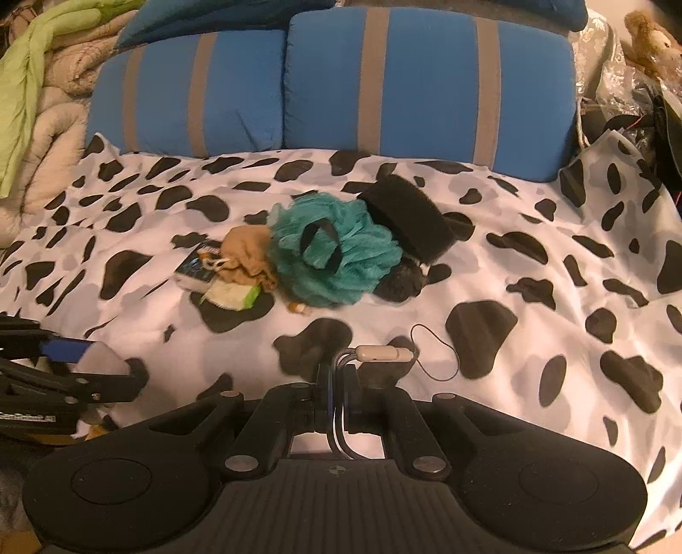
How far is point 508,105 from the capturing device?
438 millimetres

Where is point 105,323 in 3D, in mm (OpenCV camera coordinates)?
(-278, 33, 312)

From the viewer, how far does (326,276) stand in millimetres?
272

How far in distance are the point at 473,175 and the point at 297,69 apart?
39.6 cm

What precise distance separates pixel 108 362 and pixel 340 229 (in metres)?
0.208

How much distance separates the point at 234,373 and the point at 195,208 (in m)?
0.314

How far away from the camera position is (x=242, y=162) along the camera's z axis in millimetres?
601

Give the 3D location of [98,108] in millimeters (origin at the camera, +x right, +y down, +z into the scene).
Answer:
(-638, -503, 564)

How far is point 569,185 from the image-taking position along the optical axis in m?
0.435

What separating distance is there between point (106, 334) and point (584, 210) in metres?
0.707

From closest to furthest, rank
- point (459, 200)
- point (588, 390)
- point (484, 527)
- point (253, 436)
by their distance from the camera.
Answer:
point (484, 527) → point (253, 436) → point (588, 390) → point (459, 200)

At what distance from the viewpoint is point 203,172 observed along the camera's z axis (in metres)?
0.604

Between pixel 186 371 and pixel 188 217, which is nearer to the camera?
pixel 186 371

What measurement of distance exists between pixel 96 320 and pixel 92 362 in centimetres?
20.2

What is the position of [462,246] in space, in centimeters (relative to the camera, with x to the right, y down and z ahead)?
(15.6, -6.1, 37.2)

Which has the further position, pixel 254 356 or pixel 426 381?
pixel 254 356

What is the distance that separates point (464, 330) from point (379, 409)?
219 millimetres

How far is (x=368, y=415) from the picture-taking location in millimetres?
91

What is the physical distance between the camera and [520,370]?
0.249m

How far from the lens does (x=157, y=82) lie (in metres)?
0.539

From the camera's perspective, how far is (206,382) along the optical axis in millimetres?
268

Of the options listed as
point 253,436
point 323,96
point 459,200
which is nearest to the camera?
point 253,436

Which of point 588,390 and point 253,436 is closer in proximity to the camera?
point 253,436
